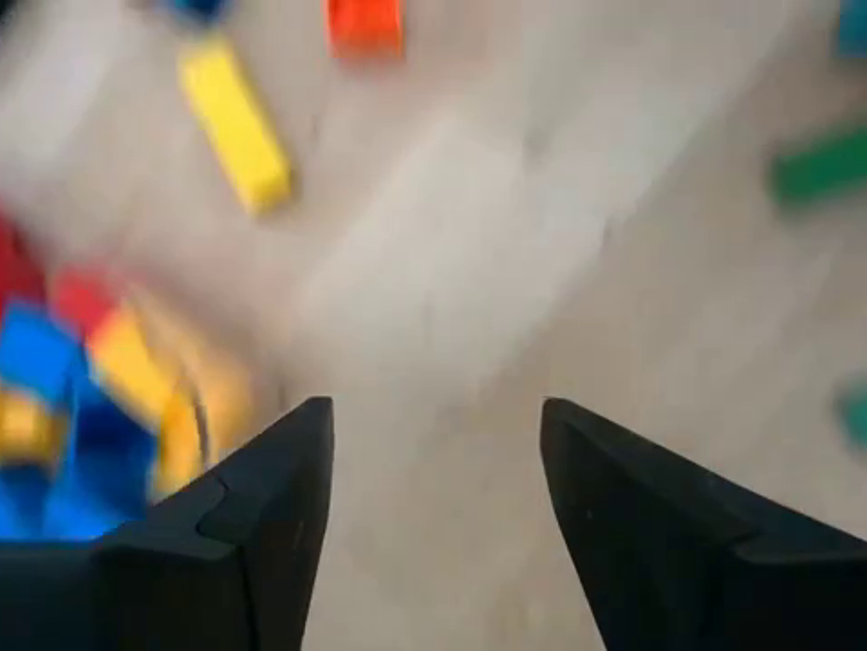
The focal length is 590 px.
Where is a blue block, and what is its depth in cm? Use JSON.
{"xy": [38, 353], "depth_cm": 24.6}
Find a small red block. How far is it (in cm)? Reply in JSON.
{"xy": [82, 304], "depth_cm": 24.2}
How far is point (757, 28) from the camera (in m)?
0.236
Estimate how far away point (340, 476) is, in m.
0.269
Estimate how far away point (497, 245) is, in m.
0.255
